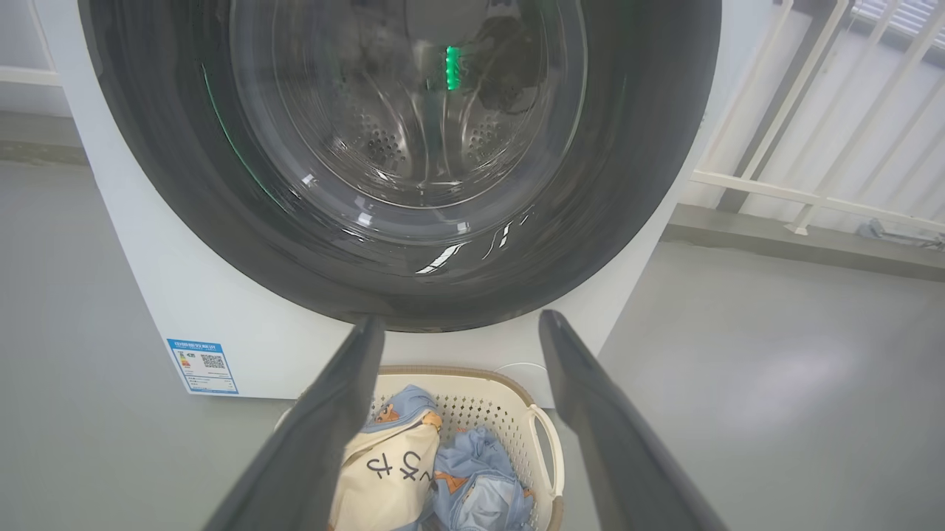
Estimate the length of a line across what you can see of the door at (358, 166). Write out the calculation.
Real size ≈ 47.2 cm
Opposite edges: (141, 166), (681, 166)
Apparent size = 681 − 141 = 540 px
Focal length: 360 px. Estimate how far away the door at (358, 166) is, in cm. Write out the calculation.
Depth = focal length × real size ÷ apparent size = 360 × 47.2 ÷ 540 = 31.5 cm
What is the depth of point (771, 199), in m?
1.53
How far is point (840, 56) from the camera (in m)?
1.13
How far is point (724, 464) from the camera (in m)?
0.61
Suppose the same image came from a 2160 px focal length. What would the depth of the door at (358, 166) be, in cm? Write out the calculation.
Depth = focal length × real size ÷ apparent size = 2160 × 47.2 ÷ 540 = 188.8 cm
